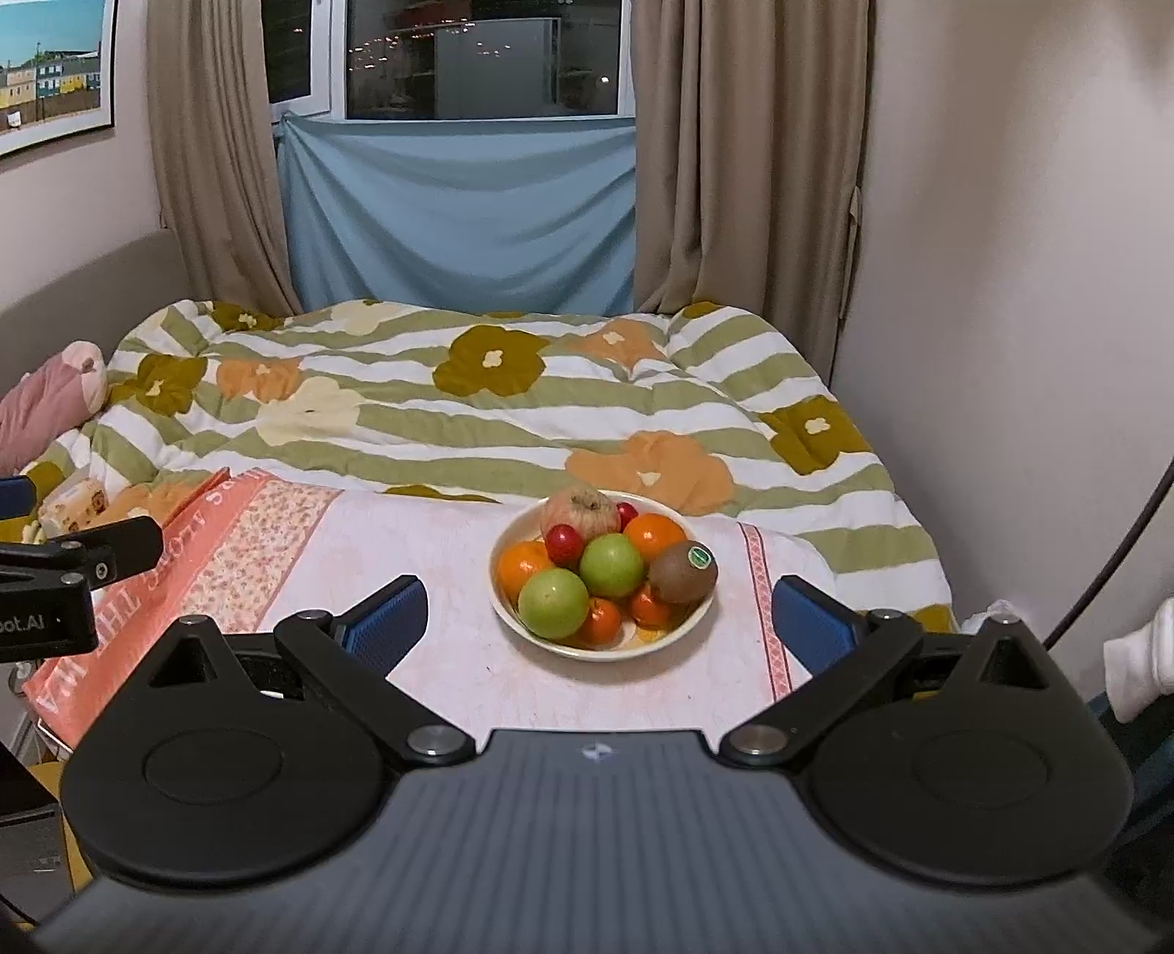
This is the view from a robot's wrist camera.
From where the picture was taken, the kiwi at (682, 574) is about 41 centimetres away.
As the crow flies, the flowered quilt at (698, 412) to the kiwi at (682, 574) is 65 centimetres.
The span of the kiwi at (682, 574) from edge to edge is 6 centimetres.
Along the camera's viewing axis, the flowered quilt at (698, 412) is 102 centimetres out.
